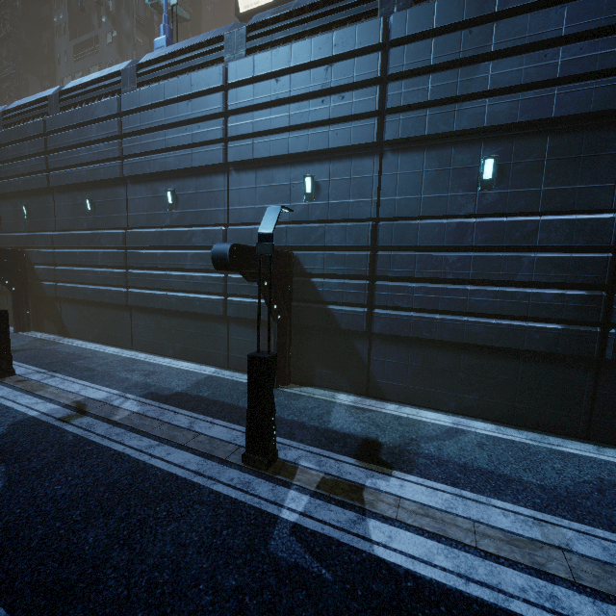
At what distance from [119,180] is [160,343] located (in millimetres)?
8027

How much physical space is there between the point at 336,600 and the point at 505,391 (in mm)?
7413

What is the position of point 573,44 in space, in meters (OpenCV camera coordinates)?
(6.45, -6.41, 7.50)

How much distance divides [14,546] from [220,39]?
16.0 m

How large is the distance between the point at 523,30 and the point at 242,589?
13135 millimetres

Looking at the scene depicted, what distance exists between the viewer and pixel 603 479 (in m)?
6.71

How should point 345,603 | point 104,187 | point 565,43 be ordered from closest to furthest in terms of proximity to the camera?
point 345,603 < point 565,43 < point 104,187

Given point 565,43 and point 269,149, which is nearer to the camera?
point 565,43

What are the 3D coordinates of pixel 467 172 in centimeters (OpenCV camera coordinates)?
(457, -388, 884)

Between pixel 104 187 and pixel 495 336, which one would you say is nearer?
pixel 495 336

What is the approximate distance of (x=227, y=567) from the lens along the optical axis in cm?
446

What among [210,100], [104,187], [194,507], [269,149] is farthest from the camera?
[104,187]

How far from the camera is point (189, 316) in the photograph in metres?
13.8

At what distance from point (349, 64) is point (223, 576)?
42.2 feet

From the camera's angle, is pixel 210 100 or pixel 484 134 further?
pixel 210 100

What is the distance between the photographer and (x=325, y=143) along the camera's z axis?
403 inches

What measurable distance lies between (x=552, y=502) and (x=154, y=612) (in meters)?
6.99

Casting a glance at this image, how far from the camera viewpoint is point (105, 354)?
48.1ft

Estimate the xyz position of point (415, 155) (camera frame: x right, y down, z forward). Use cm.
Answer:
(326, -463, 935)

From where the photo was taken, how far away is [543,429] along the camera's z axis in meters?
8.67

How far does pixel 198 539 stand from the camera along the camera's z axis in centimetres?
490

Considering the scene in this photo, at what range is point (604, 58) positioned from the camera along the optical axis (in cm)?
728

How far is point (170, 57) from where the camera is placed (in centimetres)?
1322
